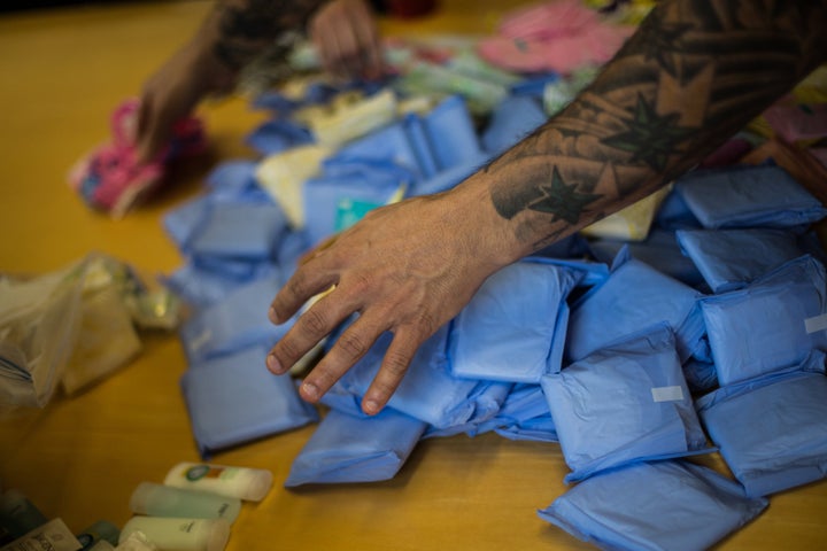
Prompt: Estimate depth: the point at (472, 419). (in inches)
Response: 29.8 in

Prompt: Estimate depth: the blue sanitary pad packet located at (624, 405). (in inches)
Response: 28.4 in

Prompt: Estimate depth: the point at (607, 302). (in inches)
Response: 30.8 in

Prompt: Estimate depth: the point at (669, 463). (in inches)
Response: 28.1 in

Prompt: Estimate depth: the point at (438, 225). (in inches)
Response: 28.2 in

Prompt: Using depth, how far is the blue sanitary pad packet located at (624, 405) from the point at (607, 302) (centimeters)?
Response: 9.0 cm

